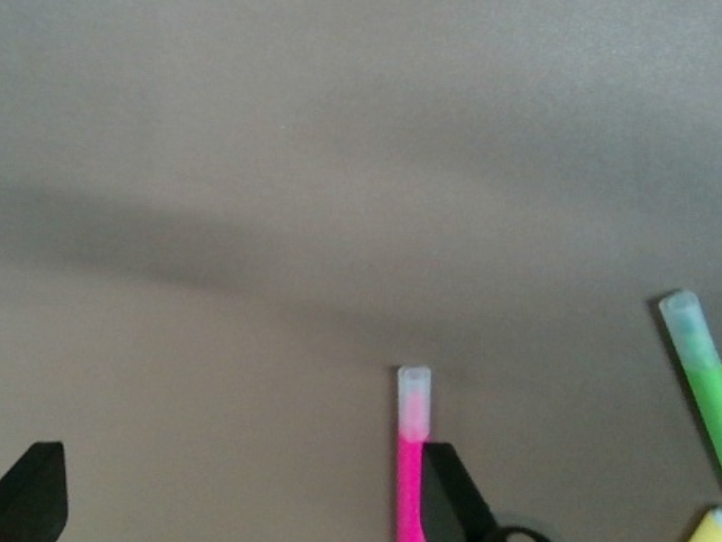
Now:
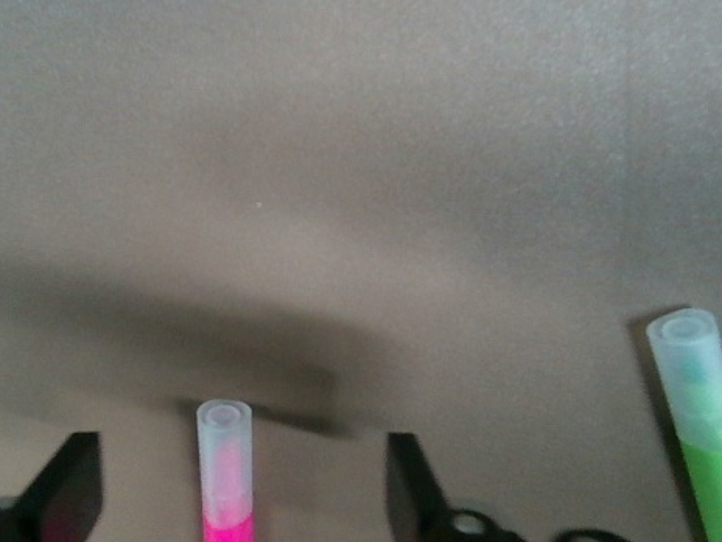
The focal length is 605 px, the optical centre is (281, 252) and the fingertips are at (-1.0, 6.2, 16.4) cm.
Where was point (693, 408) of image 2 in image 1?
[688, 346]
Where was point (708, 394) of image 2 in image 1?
[697, 339]
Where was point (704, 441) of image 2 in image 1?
[696, 365]
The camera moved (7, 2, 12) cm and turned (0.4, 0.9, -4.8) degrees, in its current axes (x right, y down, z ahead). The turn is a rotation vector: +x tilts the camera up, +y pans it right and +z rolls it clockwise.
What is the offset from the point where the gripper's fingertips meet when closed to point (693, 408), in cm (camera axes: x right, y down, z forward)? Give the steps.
Same point in image 1: (688, 346)
Lens distortion: small, but the shift is too small to rely on once the turn is undone
Depth ~ 15.7 cm
Right of the camera = (x - centre x) * depth / focal length = (693 - 281) * 15.7 / 605 = 10.7 cm
Down from the camera = (y - centre y) * depth / focal length = (408 - 252) * 15.7 / 605 = 4.0 cm
From the fingertips = (right, down, depth) - fingertips = (10.7, 4.0, 15.7) - (-1.0, 6.2, 16.4) = (11.7, -2.2, -0.7) cm
Would the fingertips close on that exact spot? no
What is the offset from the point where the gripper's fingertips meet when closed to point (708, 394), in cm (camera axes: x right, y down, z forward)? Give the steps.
Same point in image 1: (697, 339)
Lens distortion: small, but the shift is too small to rely on once the turn is undone
Depth ~ 15.5 cm
Right of the camera ~ 11.1 cm
Down from the camera ~ 3.7 cm
From the fingertips = (right, down, depth) - fingertips = (11.1, 3.7, 15.5) - (-1.0, 6.2, 16.4) = (12.1, -2.5, -0.9) cm
Would the fingertips close on that exact spot? no
